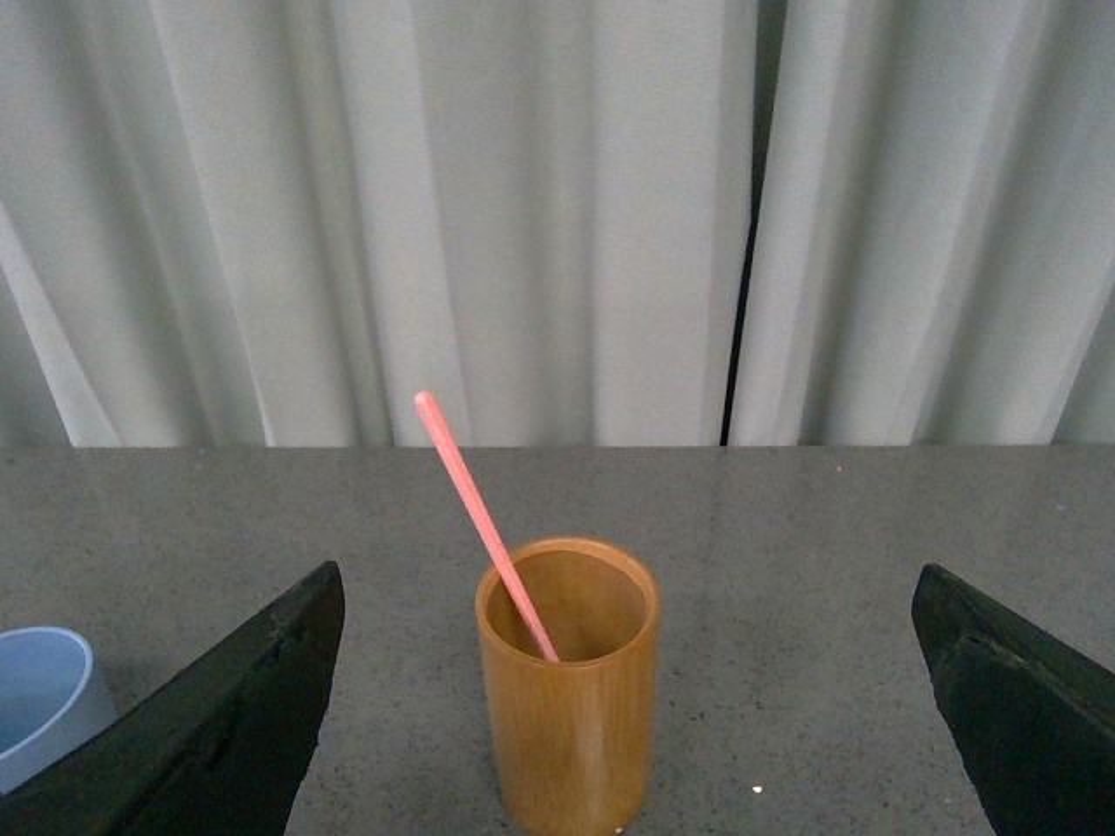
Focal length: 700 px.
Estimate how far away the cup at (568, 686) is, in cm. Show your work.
Physical size ≈ 7.5 cm
Edge pixels: (485, 686), (654, 686)
Apparent size = 654 - 485 = 169 px
Depth = focal length × physical size / apparent size = 700 × 7.5 / 169 = 31.1 cm
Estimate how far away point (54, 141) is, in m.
0.526
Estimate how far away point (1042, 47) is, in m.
0.519
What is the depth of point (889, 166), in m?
0.560
